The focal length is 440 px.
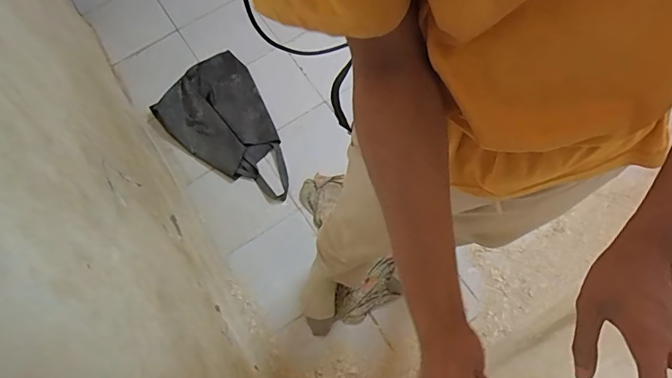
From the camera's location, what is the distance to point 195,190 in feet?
5.049

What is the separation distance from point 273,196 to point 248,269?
26.5 cm

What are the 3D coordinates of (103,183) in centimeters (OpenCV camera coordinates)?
(-48.4, -1.2, 92.1)

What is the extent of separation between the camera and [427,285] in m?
0.397

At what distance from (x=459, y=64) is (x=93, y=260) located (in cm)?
58.8

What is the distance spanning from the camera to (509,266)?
1407mm

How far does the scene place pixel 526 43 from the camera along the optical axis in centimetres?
34.7

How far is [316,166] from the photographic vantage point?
1.556 metres

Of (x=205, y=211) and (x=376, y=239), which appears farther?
(x=205, y=211)

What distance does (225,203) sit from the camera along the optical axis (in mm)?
1527

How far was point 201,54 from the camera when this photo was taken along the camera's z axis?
1.721 metres

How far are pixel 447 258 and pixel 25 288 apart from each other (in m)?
0.443

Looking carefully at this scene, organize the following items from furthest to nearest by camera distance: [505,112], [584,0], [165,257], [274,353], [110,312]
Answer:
[274,353] → [165,257] → [110,312] → [505,112] → [584,0]

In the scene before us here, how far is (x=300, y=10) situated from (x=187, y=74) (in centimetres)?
147.3

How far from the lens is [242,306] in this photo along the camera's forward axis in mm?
1441

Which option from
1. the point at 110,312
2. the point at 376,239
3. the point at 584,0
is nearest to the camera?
the point at 584,0

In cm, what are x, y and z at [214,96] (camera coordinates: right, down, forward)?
(-45.0, -34.4, 163.7)

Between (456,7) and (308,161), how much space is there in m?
1.276

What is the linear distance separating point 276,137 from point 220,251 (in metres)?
0.455

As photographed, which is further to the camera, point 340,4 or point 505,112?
point 505,112

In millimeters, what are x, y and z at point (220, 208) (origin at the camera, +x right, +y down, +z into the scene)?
(-397, 69, 1519)

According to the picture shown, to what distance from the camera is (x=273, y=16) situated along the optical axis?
363 mm
